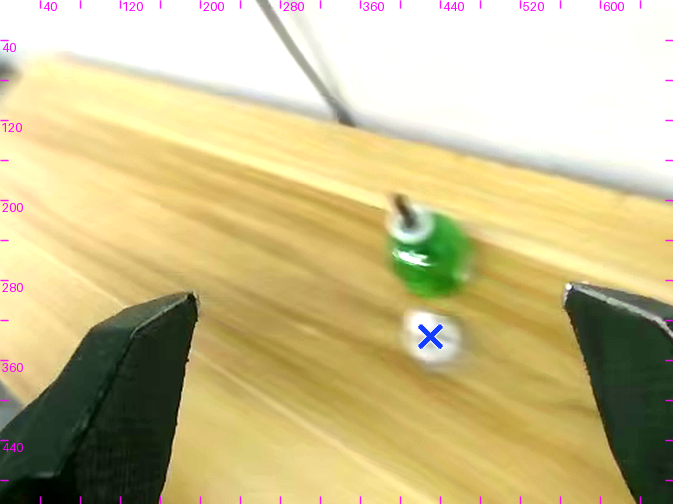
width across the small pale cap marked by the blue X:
0.032m
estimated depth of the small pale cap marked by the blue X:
0.290m
